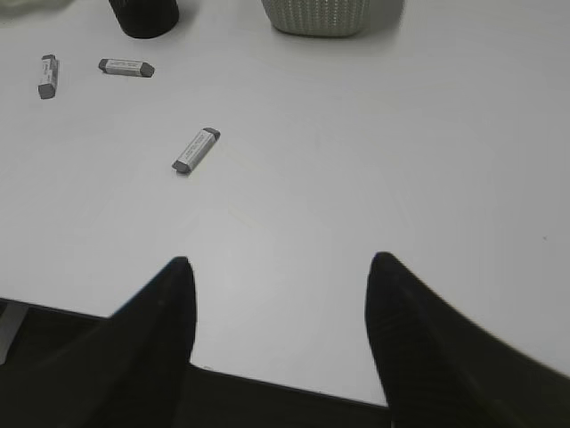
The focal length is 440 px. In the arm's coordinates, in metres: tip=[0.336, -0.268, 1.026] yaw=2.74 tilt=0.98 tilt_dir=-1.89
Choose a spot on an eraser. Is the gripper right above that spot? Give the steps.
Eraser: at (197, 149)
Where the gripper would land: (316, 401)
Error right in the image ~ -0.108 m
Error up in the image ~ 0.234 m
Image right, in the arm's axes = (cos(yaw), sin(yaw)) = (cos(2.74), sin(2.74)) = (-0.920, 0.391)
Image up, in the arm's axes = (-sin(yaw), cos(yaw)) = (-0.391, -0.920)
Move = error right * image right + error up * image up = -0.108 * (-0.920, 0.391) + 0.234 * (-0.391, -0.920) = (0.008, -0.258) m
New position = tip + move = (0.336, -0.268) + (0.008, -0.258) = (0.344, -0.526) m
Distance to move = sqrt(0.008**2 + (-0.258)**2) = 0.258 m
Lined up (within 0.02 m)? 0.258 >= 0.02, so no
